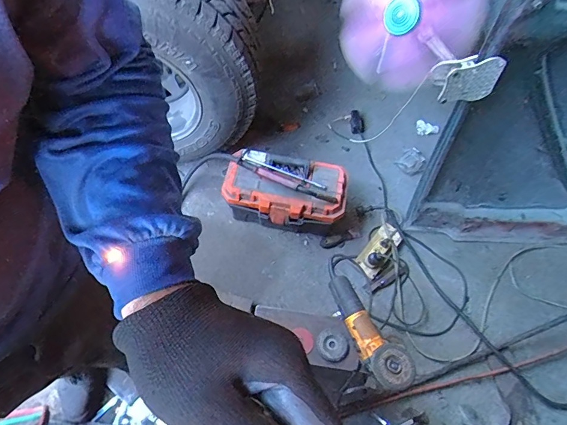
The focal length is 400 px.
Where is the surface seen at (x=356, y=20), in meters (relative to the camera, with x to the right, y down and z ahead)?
(0.230, -0.614, 1.298)

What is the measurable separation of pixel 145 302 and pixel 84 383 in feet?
3.547

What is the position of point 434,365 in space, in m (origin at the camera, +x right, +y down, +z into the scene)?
(0.457, 0.466, 1.257)

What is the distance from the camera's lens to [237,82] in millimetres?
1112

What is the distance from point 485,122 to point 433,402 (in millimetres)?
815

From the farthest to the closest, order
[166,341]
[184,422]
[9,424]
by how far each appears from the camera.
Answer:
[9,424] → [166,341] → [184,422]

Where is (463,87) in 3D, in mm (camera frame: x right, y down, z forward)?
(409, -287, 949)

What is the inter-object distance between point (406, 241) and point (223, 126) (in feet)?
2.454

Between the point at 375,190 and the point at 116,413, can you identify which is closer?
the point at 116,413

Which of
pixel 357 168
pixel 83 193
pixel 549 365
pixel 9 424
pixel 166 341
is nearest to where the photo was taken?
pixel 166 341

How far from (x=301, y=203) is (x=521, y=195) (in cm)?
72.7

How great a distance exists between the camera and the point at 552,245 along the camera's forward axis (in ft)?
4.941

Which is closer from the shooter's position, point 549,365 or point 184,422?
point 184,422

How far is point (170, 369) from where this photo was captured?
0.206 m

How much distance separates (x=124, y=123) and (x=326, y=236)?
1185 mm

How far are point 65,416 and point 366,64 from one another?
1.416 m

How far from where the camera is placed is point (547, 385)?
1257 millimetres

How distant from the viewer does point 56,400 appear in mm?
1096

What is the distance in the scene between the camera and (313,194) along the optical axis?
48.88 inches

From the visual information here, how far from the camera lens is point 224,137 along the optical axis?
1.303 metres

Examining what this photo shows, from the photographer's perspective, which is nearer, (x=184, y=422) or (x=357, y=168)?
(x=184, y=422)

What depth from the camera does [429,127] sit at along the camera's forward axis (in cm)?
162.7

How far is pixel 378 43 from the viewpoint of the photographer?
1.220m
